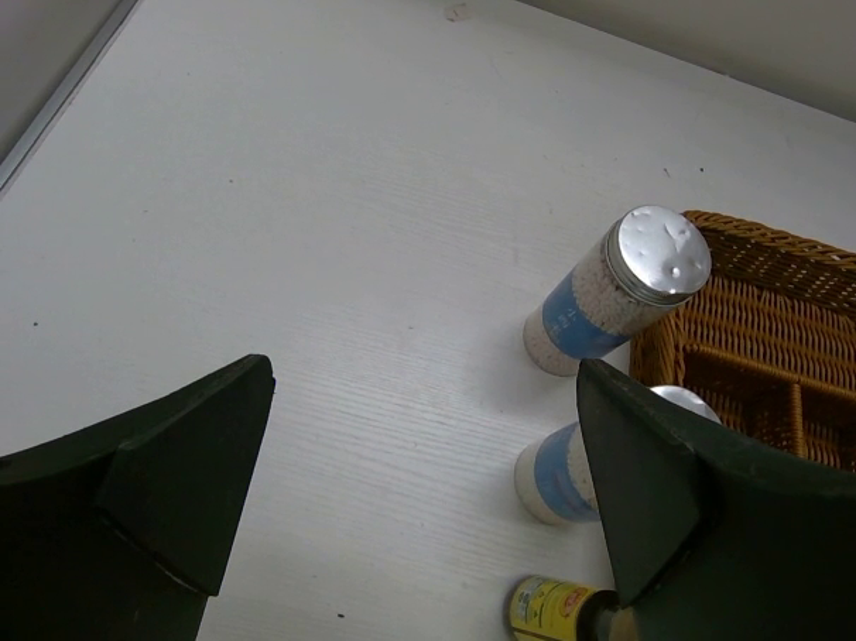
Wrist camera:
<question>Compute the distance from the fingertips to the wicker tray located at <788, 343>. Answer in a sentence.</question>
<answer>Measured at the fingertips, my distance to the wicker tray located at <788, 343> is 44.3 cm.</answer>
